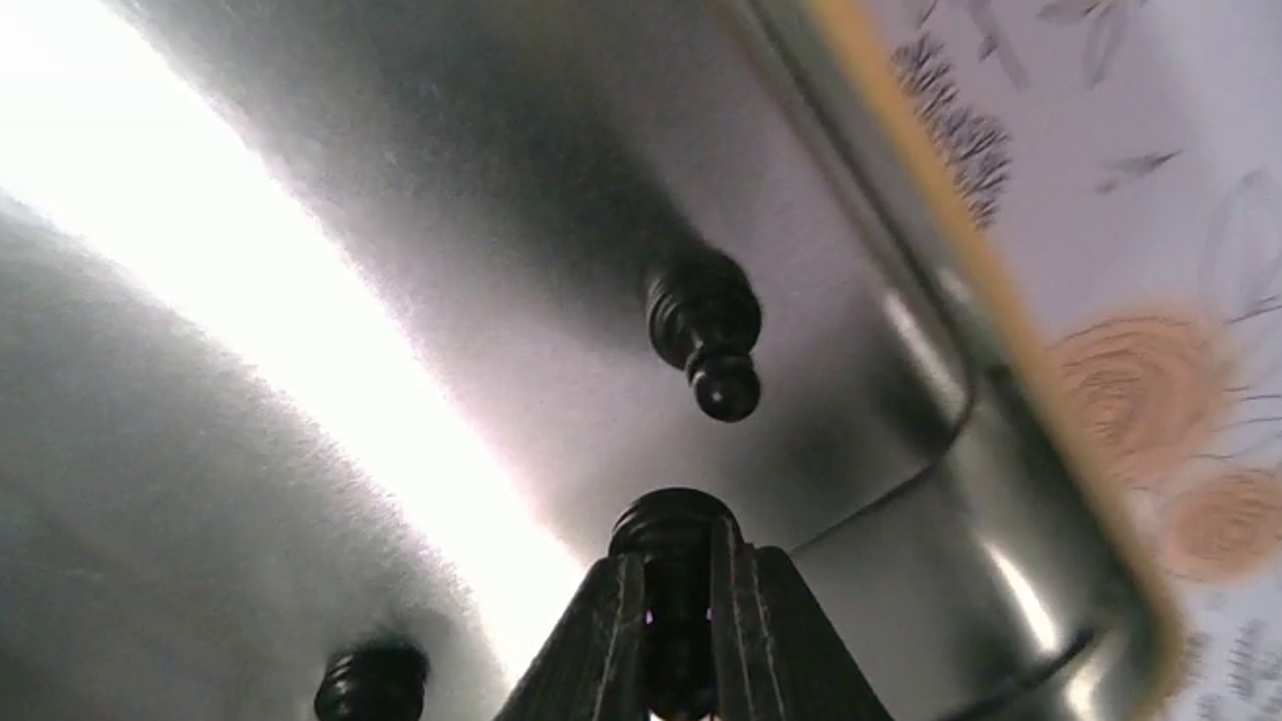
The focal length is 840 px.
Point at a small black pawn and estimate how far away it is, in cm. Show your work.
Position in the image: (371, 694)
Edges: (314, 703), (421, 703)
Size in the image = 421 - 314 = 107 px
Physical size: about 1.8 cm
Distance = focal length * physical size / size in the image = 840 * 1.8 / 107 = 14.1 cm
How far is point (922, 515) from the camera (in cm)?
14.2
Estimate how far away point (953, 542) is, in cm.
14.6
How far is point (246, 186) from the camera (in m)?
0.11
